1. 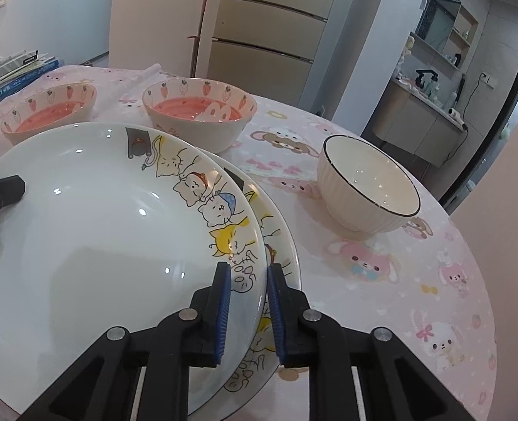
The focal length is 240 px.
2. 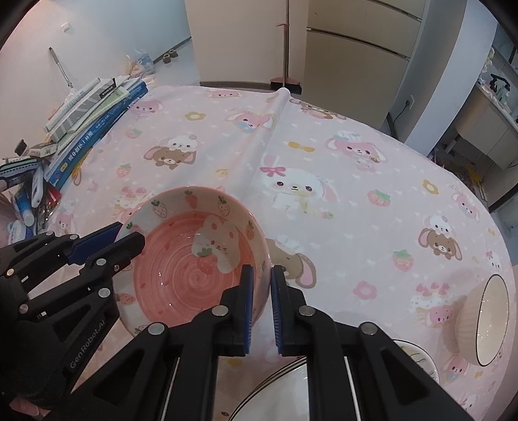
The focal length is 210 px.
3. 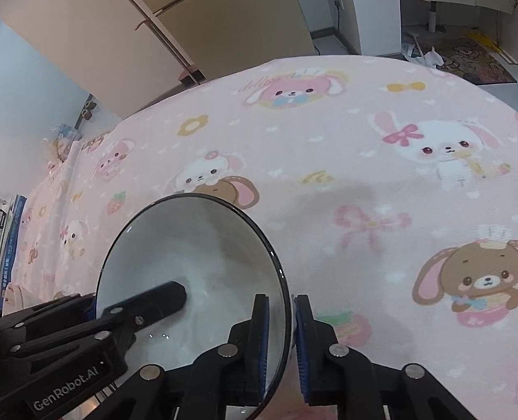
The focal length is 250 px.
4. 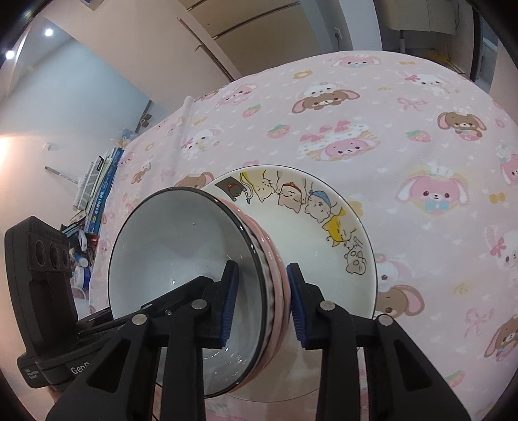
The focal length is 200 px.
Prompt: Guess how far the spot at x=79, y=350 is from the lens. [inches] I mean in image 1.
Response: 3.4

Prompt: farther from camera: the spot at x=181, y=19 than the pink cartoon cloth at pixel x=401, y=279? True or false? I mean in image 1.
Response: True

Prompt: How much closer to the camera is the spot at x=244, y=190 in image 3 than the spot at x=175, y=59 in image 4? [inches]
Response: 36.2

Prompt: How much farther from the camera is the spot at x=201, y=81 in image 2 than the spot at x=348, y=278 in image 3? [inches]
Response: 56.8

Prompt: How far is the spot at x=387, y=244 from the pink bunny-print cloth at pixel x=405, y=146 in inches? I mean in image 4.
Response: 4.4

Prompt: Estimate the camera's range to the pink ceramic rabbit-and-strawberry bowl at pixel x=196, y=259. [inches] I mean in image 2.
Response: 6.2

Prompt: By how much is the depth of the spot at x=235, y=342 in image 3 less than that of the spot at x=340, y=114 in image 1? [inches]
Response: 47.9

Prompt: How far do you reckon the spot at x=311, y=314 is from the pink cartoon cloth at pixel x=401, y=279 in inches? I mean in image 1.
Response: 7.4

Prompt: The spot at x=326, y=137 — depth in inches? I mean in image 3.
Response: 6.8

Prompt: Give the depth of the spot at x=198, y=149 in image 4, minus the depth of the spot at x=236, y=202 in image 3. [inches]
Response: 5.3

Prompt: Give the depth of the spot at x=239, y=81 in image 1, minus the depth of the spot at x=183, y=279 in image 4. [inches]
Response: 37.7

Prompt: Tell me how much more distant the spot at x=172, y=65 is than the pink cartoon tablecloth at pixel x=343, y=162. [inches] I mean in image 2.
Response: 70.6

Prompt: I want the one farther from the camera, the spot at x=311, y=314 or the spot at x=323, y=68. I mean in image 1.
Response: spot at x=323, y=68

